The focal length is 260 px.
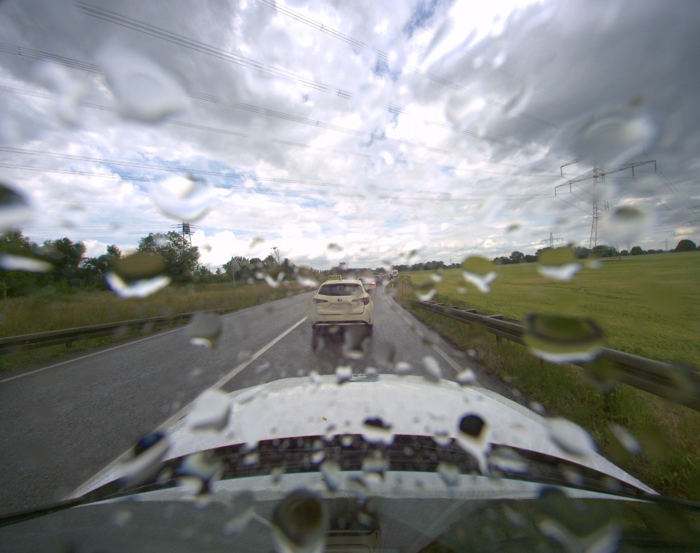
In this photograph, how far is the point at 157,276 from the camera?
57.2 meters

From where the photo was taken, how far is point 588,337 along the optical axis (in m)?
7.20

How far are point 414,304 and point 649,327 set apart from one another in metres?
8.00

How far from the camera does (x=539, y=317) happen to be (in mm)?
11199

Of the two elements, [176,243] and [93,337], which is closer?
[93,337]

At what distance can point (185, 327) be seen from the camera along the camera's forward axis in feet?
27.5

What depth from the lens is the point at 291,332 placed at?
732 cm

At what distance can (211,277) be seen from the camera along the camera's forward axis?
79837 mm

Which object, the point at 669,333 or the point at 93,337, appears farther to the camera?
the point at 669,333

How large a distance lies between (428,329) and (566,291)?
1979 cm

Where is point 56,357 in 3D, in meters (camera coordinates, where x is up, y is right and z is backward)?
(-1.68, -6.18, -5.42)

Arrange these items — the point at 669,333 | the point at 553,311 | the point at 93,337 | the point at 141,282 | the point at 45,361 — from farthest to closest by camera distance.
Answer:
the point at 141,282 > the point at 553,311 > the point at 669,333 > the point at 93,337 > the point at 45,361

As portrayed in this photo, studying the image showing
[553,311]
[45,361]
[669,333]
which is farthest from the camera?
[553,311]

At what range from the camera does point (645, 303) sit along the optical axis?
13.7m

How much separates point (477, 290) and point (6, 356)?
96.3ft

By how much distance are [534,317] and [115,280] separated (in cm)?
5128

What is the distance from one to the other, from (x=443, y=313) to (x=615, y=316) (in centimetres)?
920

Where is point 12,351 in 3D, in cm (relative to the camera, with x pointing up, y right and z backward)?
(-145, -652, -499)

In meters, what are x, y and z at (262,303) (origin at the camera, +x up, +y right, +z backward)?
(-1.73, -5.73, -16.29)

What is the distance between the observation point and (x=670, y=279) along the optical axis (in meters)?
26.1

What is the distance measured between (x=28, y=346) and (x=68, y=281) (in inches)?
2033

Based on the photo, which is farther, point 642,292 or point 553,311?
point 642,292

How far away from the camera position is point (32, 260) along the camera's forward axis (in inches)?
519
